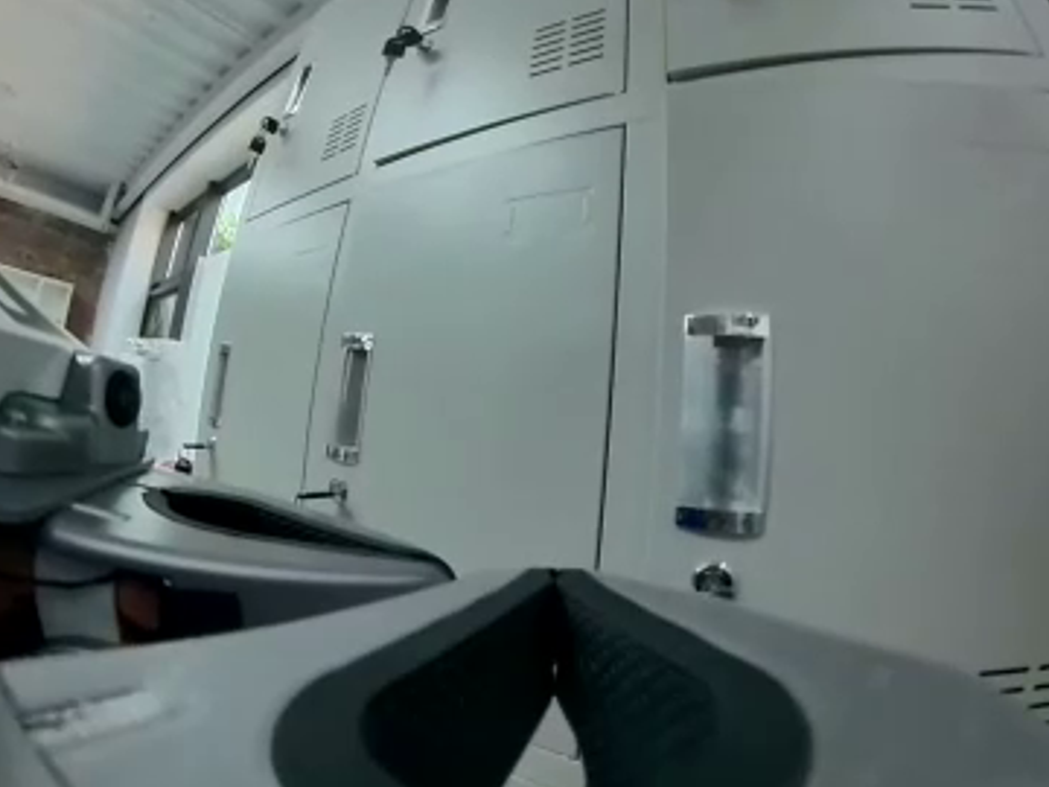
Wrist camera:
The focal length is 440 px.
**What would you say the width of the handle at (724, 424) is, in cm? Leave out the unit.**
5

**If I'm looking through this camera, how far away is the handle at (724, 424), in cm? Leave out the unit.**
22

